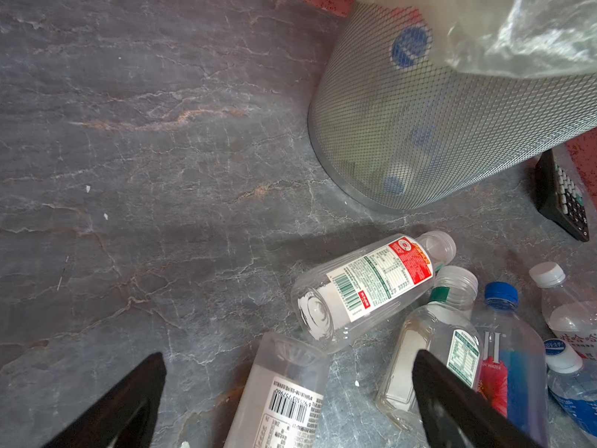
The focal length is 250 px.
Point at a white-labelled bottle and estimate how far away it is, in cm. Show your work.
Location: (277, 414)
Edge pixels: (244, 388), (319, 414)
Apparent span = sqrt((319 - 244)^2 + (414 - 388)^2) = 79 px
Real span ≈ 5.6 cm
Distance = focal length * real span / apparent span = 250 * 5.6 / 79 = 17.7 cm
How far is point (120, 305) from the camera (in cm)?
20.1
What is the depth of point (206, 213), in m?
0.249
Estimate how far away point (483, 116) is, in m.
0.196
